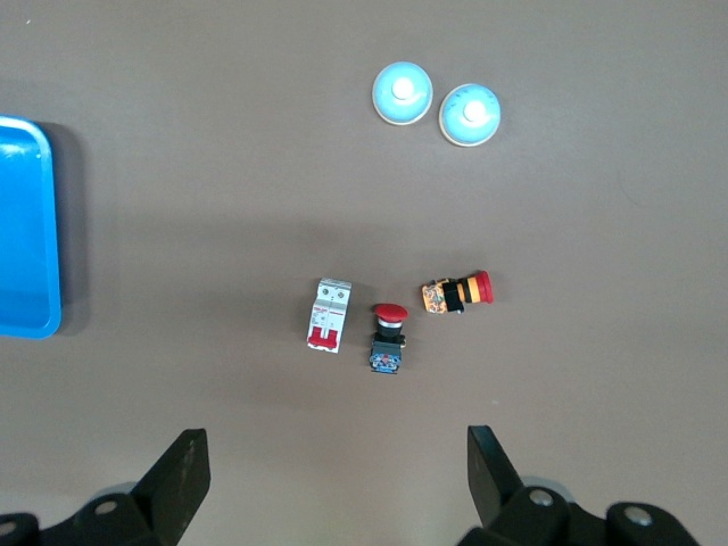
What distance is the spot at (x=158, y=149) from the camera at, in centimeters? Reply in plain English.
The spot at (x=158, y=149) sits 51.0 centimeters from the camera.

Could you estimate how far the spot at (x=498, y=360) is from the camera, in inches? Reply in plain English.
In camera coordinates, the spot at (x=498, y=360) has a depth of 21.2 inches.

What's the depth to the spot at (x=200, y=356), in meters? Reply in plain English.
Looking through the camera, the spot at (x=200, y=356) is about 0.566 meters away.

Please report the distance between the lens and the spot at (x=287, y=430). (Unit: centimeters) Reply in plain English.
The spot at (x=287, y=430) lies at roughly 58.2 centimeters from the camera.

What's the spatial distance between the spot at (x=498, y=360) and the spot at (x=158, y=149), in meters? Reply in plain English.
Measured point to point, the spot at (x=498, y=360) and the spot at (x=158, y=149) are 0.477 meters apart.

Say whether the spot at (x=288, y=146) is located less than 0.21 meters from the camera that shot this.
Nope.

